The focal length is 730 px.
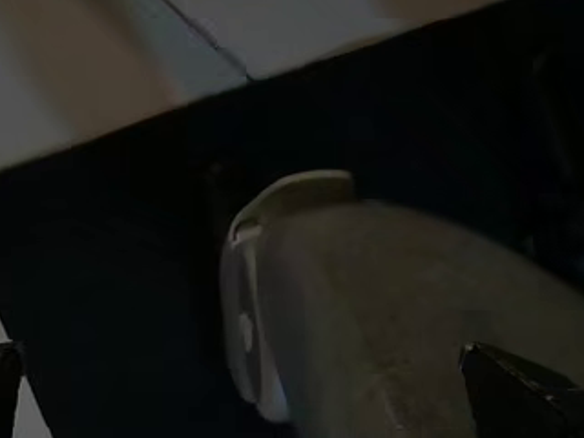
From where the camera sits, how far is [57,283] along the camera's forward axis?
605mm

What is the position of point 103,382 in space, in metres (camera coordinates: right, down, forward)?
(-0.165, 0.144, 0.624)

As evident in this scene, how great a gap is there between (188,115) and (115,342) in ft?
0.665

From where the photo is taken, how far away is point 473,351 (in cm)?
11.3

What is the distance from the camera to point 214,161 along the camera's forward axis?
2.012ft

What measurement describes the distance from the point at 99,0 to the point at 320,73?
0.186m

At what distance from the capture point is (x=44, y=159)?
1.933 ft

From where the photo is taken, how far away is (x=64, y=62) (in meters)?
0.582

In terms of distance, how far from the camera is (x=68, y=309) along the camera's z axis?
0.609 m

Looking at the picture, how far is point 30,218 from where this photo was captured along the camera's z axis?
593mm

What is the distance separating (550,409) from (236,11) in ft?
1.805

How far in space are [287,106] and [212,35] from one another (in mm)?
83

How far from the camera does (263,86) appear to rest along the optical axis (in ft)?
2.009

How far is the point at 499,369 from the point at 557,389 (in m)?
0.011

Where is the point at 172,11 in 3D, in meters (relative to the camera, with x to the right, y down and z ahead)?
(-0.095, -0.164, 0.593)

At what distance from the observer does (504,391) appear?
10.3cm

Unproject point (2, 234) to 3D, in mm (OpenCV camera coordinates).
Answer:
(-241, 12, 591)

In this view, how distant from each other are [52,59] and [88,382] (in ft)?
0.904
